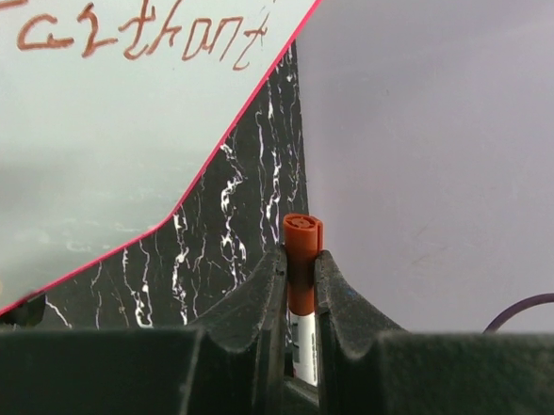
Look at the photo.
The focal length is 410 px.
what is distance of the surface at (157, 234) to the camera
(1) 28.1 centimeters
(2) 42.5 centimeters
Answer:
(2)
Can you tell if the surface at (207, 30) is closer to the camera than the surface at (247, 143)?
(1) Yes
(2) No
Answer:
(1)
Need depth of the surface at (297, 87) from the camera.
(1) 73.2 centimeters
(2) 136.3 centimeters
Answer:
(1)
